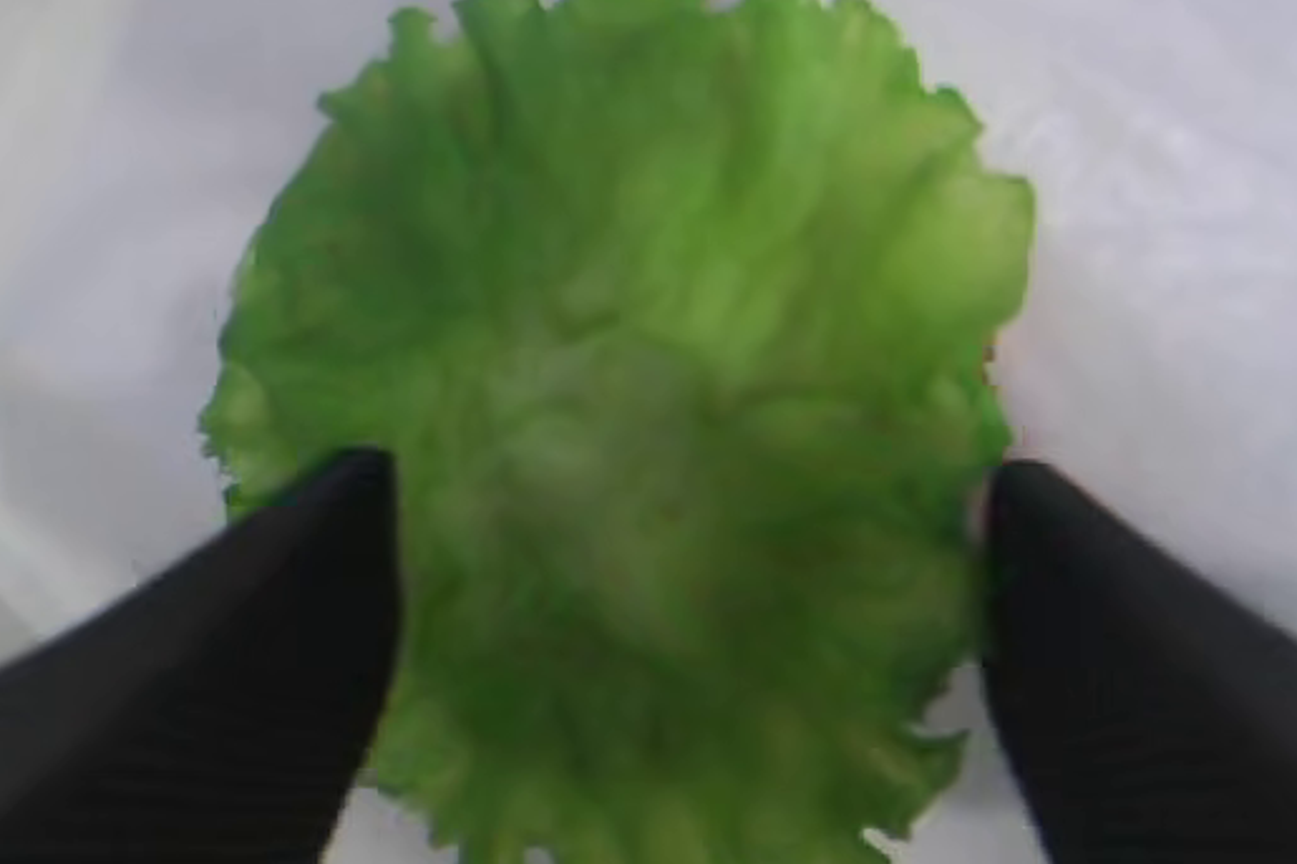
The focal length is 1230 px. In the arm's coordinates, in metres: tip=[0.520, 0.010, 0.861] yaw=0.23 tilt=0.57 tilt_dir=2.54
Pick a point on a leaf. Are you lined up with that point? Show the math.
Leaf: pixel (628, 358)
Where the gripper would land: (778, 486)
Offset right in the image ≈ -0.020 m
Offset up in the image ≈ 0.015 m
Image right, in the arm's axes = (cos(yaw), sin(yaw)) = (cos(0.23), sin(0.23)) = (0.974, 0.228)
Image up, in the arm's axes = (-sin(yaw), cos(yaw)) = (-0.228, 0.974)
Move = offset right × image right + offset up × image up = -0.020 × (0.974, 0.228) + 0.015 × (-0.228, 0.974) = (-0.023, 0.010) m
New position = tip + move = (0.520, 0.010) + (-0.023, 0.010) = (0.497, 0.020) m
Distance to move = √((-0.023)² + 0.010²) = 0.025 m
Lined up (within 0.02 m)? 0.025 ≥ 0.02, so no
